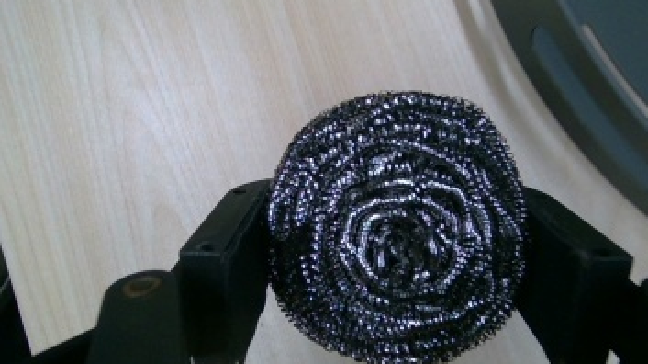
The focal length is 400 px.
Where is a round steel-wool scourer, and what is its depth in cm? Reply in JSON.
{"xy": [397, 206], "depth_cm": 6.7}
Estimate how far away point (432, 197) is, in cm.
6.7
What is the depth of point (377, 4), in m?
0.174
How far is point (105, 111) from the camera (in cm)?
17.2
